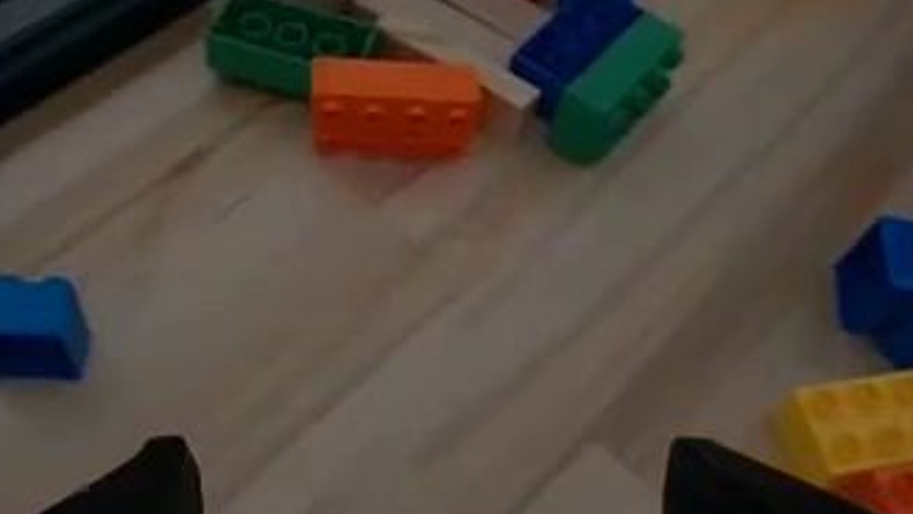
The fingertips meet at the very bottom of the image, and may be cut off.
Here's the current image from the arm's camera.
**How far is it, along the gripper's heading, from the fingertips to the yellow brick at (906, 417)? Answer in a sentence.**
The forward distance from the fingertips along the gripper's axis to the yellow brick at (906, 417) is 178 mm.

**Sideways, where's the yellow brick at (906, 417) compared to the fingertips? Answer in a sentence.**
The side offset from the fingertips to the yellow brick at (906, 417) works out to 171 mm to the right.

**My fingers need to get to the green brick at (275, 34). Left or right, up or down, forward or back, by how much each? Answer in a sentence.**
In gripper coordinates, the offset from the fingertips to the green brick at (275, 34) is 48 mm to the left, 44 mm up and 298 mm forward.

**Given the gripper's current pointing direction, how far ahead of the fingertips is the small blue brick at (26, 328)? Answer in a sentence.**
The approach-axis offset between the TCP and the small blue brick at (26, 328) is 168 mm.

